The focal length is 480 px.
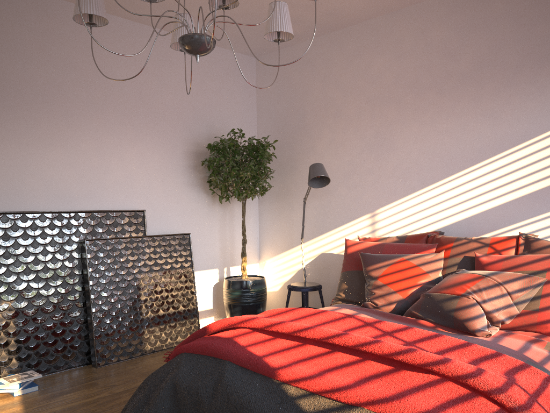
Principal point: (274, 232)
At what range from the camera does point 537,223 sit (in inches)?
134

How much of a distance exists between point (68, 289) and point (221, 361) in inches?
74.3

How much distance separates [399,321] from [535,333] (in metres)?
0.74

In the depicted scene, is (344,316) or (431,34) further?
(431,34)

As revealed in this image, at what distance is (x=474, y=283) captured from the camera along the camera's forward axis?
2796mm

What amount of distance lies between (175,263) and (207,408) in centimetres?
222

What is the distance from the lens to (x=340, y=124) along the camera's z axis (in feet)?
14.9

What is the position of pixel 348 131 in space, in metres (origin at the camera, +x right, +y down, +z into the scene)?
(0.69, -0.96, 4.50)

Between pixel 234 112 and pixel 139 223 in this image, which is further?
pixel 234 112

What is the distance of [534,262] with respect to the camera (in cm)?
291

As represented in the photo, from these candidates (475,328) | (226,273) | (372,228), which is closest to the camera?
(475,328)

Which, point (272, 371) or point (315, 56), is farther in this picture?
point (315, 56)

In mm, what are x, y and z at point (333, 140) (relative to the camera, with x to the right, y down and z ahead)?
(566, -899, 4621)

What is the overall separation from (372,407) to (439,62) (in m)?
3.04

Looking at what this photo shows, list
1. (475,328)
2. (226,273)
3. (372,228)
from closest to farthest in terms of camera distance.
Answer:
(475,328), (372,228), (226,273)

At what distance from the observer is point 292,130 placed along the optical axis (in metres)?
4.98

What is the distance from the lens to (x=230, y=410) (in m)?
2.21

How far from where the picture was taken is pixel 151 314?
4.14 meters

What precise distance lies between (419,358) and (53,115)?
3286mm

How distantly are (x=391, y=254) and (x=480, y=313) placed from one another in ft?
3.46

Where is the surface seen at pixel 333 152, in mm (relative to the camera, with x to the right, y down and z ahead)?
(572, -774, 4624)

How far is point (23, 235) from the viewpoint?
139 inches

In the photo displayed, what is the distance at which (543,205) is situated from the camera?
3378 mm
